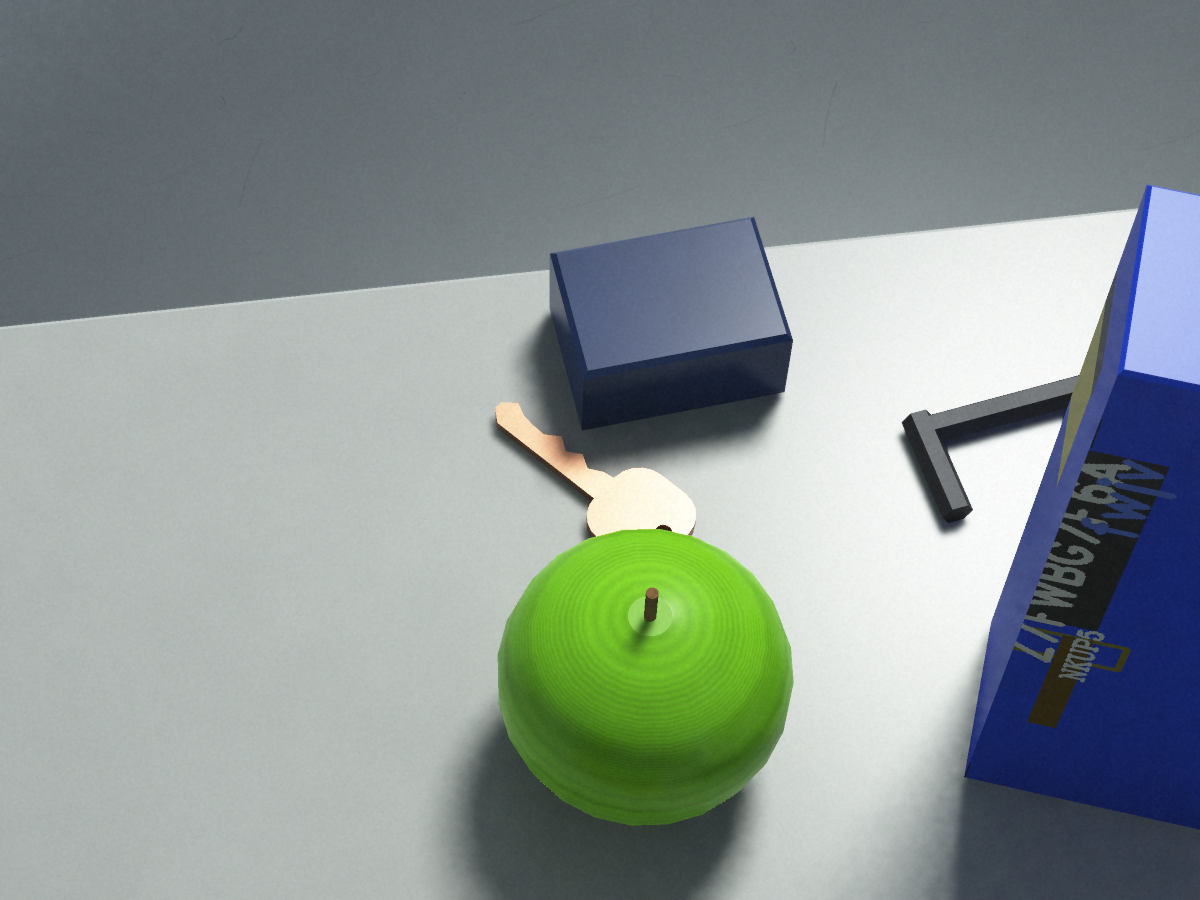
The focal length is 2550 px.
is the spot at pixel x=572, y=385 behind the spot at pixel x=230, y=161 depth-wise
Nope
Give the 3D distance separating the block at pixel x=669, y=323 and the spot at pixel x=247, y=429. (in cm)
10.0
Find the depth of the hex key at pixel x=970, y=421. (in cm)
58.5
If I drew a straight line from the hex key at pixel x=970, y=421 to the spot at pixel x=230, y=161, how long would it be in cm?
94.3
